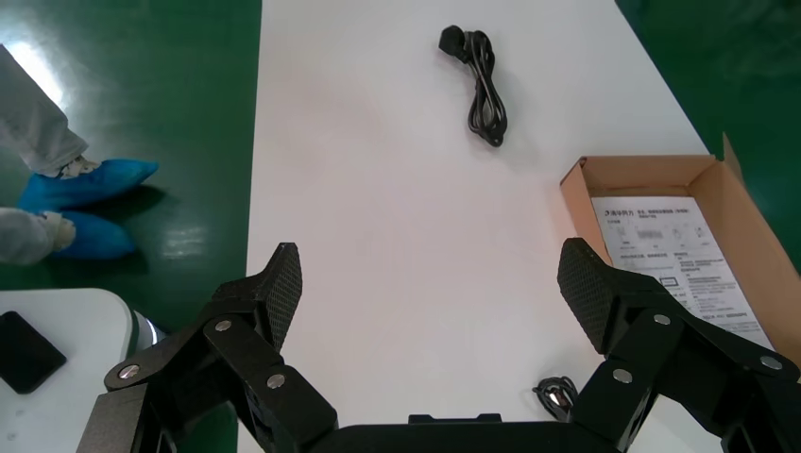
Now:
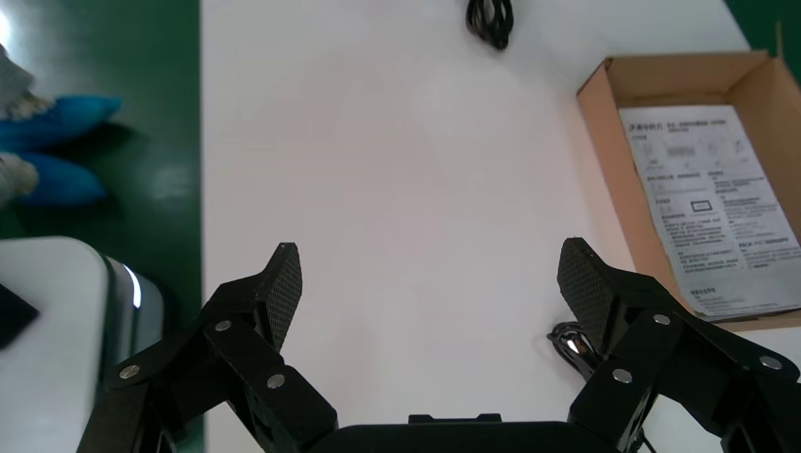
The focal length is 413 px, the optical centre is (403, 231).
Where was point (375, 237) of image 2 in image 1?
[387, 296]
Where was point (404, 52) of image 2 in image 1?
[416, 144]
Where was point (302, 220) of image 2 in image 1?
[327, 279]
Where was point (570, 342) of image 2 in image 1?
[552, 395]
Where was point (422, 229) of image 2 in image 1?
[427, 292]
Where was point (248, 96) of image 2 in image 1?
[288, 175]
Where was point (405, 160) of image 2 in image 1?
[414, 233]
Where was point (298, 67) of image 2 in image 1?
[330, 153]
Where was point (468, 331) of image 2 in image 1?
[464, 382]
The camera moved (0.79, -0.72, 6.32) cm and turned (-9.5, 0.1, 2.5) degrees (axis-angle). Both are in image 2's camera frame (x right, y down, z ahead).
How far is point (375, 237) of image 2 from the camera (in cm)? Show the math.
Same point in image 1: (387, 296)
Lens distortion: small
Corrected for the turn = (387, 296) rotated by (9.5, -0.1, -2.5) degrees = (388, 228)
Parallax in x = 388 − 375 = 13 px
Pixels from centre = 388 − 403 = -15 px
Depth = (focal length × move right − pixels from centre × move ahead) ÷ parallax = (413 × 0.79 − (-15) × 6.32) ÷ 13 = (326.27 − (-94.8)) ÷ 13 = 421.07 ÷ 13 = 32.4 cm
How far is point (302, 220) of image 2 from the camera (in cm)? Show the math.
Same point in image 1: (327, 279)
Lens distortion: small
Corrected for the turn = (327, 279) rotated by (9.5, -0.1, -2.5) degrees = (327, 214)
Parallax in x = 327 − 302 = 25 px
Pixels from centre = 327 − 403 = -76 px
Depth = (focal length × move right − pixels from centre × move ahead) ÷ parallax = (413 × 0.79 − (-76) × 6.32) ÷ 25 = (326.27 − (-480.32)) ÷ 25 = 806.59 ÷ 25 = 32.3 cm
